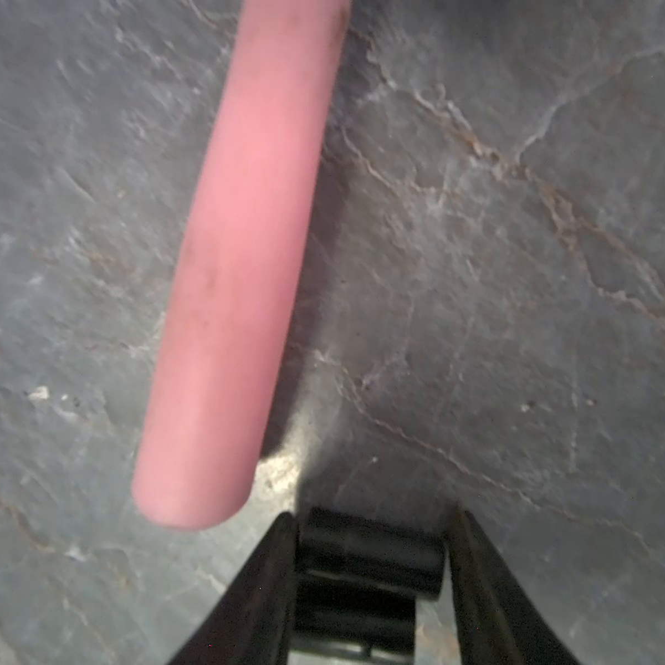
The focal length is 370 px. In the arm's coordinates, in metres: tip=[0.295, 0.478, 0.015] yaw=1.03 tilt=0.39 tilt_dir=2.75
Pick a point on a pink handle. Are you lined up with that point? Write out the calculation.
Pink handle: at (246, 234)
Where the gripper would land: (371, 536)
Offset right in the image ≈ -0.022 m
Offset up in the image ≈ 0.067 m
Image right, in the arm's axes = (cos(yaw), sin(yaw)) = (cos(1.03), sin(1.03)) = (0.515, 0.857)
Image up, in the arm's axes = (-sin(yaw), cos(yaw)) = (-0.857, 0.515)
Move = offset right · image right + offset up · image up = -0.022 · (0.515, 0.857) + 0.067 · (-0.857, 0.515) = (-0.069, 0.016) m
Target = tip + move = (0.295, 0.478) + (-0.069, 0.016) = (0.226, 0.494) m
Length of the move = √((-0.069)² + 0.016²) = 0.071 m
Lined up (within 0.02 m)? 0.071 ≥ 0.02, so no
